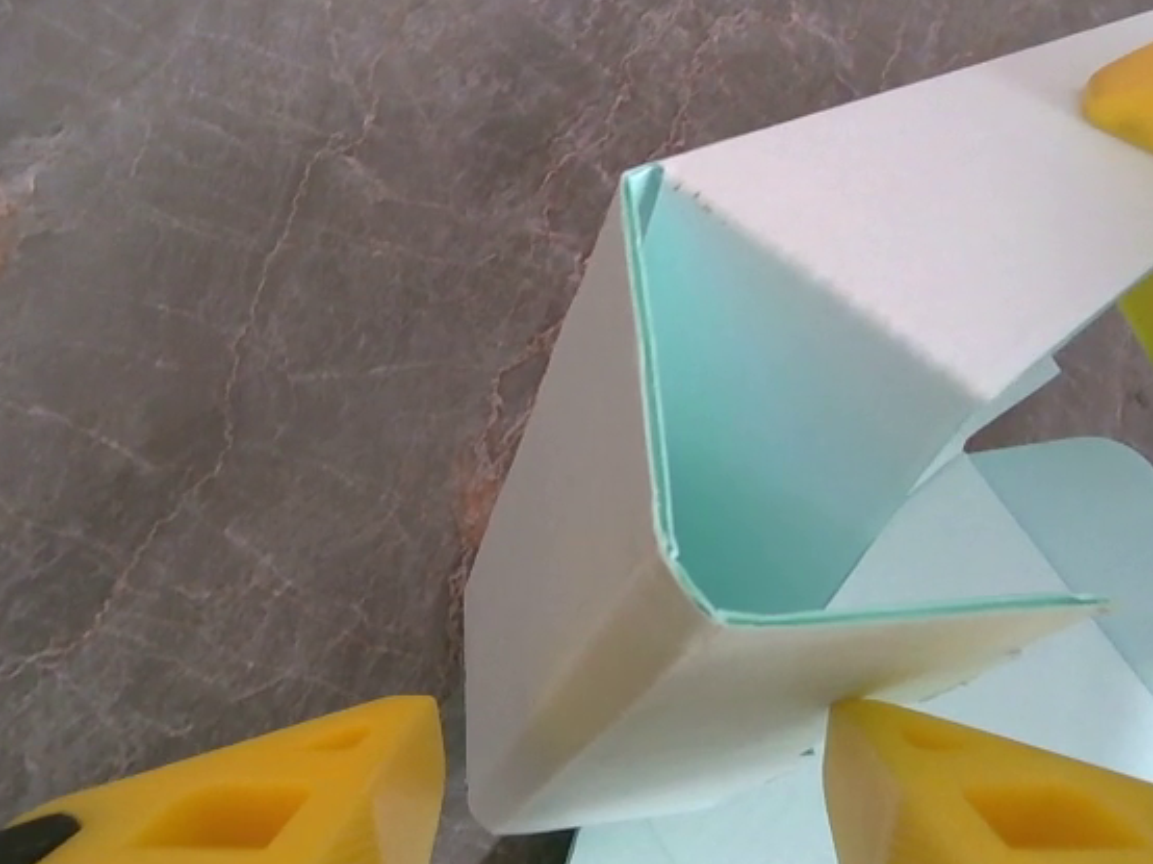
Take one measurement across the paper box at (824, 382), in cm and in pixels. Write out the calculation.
Real size ≈ 6.1 cm
Edges: (749, 136), (919, 692)
Size in pixels = √((919 − 749)² + (692 − 136)²) = 581 px
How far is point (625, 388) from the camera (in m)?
0.07
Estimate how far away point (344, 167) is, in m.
0.18
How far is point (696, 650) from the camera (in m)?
0.06
